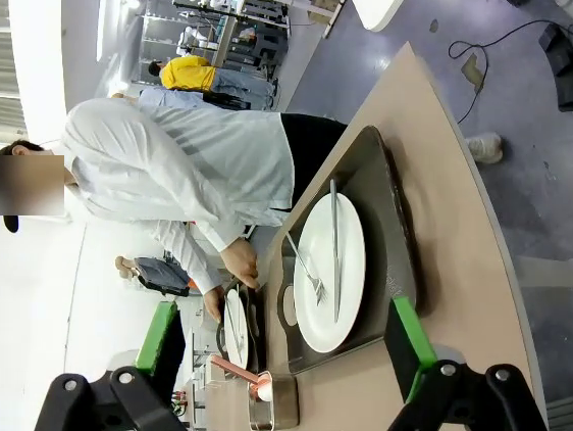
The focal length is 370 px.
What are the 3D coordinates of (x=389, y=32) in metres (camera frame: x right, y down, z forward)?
(0.658, -1.168, 2.099)

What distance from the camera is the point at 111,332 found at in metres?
4.754

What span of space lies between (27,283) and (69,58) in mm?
3376

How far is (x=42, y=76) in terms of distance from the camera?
3.122 metres

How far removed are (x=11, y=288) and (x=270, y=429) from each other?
5475 mm

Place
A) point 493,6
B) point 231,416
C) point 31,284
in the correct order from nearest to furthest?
1. point 231,416
2. point 493,6
3. point 31,284

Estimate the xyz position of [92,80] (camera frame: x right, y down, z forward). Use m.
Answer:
(-2.376, -1.639, 3.872)

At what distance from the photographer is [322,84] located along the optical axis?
3049 millimetres

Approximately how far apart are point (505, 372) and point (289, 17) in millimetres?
5016

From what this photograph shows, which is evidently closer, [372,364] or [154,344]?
[154,344]

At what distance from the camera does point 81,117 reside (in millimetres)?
810

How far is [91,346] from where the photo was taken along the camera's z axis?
14.881 ft

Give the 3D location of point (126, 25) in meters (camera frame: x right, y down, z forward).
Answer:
(-2.196, -2.595, 4.270)

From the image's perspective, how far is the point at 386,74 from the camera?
1.746ft

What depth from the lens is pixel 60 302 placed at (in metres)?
4.614

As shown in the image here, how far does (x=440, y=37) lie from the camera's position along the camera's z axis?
5.369ft

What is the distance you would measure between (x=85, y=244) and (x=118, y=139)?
5.121 meters

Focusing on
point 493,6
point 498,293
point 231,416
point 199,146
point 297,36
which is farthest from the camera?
point 297,36

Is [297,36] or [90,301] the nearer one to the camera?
[297,36]

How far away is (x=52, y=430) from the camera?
6.6cm

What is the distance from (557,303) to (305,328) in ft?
2.961

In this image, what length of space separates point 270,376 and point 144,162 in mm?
566

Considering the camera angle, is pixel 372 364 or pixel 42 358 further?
pixel 42 358
